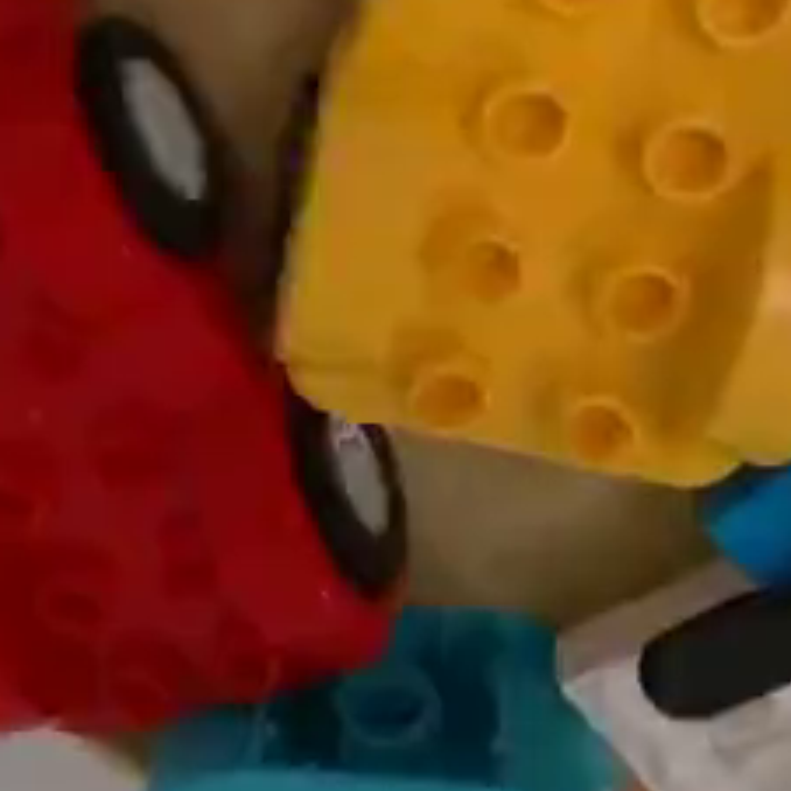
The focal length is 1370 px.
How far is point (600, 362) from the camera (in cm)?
14.1
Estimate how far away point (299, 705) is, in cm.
17.4
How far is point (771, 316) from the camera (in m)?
0.127
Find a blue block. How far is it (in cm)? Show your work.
Location: (439, 771)
Edge pixels: (176, 727), (615, 766)
Size in pixels = √((615 − 176)² + (766 − 727)²) = 441 px
Actual size ≈ 5.6 cm
Depth = focal length × actual size / size in pixels = 1370 × 5.6 / 441 = 17.4 cm
